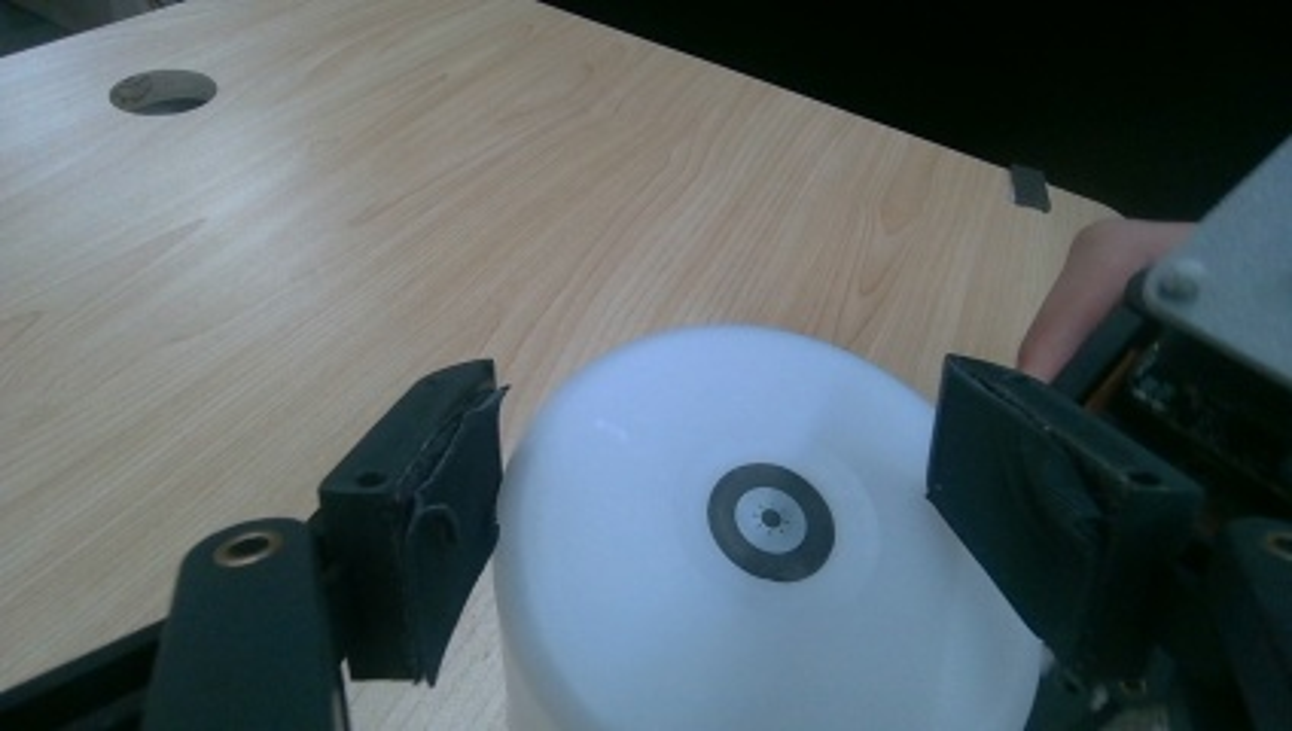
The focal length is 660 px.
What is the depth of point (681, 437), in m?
0.106
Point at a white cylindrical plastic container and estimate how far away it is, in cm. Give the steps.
Location: (741, 586)
Edge pixels: (501, 528), (946, 528)
Span in the image = 946 - 501 = 445 px
Physical span ~ 5.8 cm
Distance = focal length * physical span / span in the image = 660 * 5.8 / 445 = 8.6 cm
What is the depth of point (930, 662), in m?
0.075
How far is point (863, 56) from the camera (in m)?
0.532
